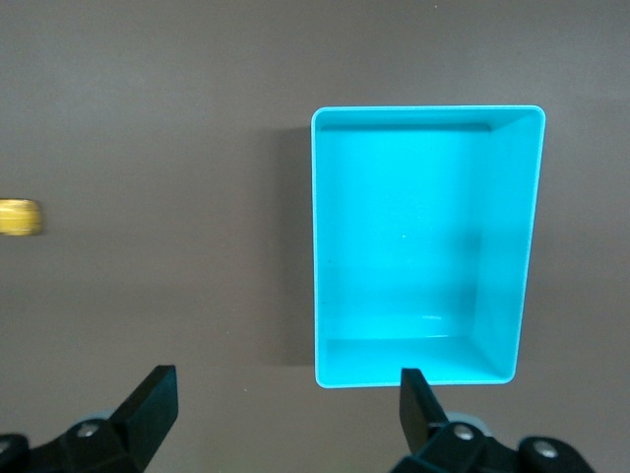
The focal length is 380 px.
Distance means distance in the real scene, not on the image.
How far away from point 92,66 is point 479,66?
0.475 metres

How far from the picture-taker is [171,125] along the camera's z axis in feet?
1.563

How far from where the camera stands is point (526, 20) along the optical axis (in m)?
0.454

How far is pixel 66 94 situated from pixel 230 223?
0.255m

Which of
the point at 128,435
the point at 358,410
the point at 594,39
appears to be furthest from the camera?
the point at 358,410

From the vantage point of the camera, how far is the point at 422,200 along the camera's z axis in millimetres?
500

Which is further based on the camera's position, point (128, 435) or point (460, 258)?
point (460, 258)

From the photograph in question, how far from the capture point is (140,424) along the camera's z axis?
0.388 feet

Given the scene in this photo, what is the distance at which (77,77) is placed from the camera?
0.462 m

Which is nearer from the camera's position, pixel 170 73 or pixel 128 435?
pixel 128 435

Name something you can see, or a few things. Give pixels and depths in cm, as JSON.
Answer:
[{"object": "yellow beetle car", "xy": [21, 216], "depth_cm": 48.9}, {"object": "turquoise bin", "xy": [427, 110], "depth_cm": 39.0}]

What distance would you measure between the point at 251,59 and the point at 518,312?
43.1 cm

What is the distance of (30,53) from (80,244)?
0.239 m

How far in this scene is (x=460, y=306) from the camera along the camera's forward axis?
53.2 cm

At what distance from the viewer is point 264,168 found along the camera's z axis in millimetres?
489

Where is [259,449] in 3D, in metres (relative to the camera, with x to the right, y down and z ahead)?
(-0.089, 0.324, 0.579)

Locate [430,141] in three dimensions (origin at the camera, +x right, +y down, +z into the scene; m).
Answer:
(0.144, -0.123, 0.485)

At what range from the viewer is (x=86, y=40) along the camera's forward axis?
454 millimetres
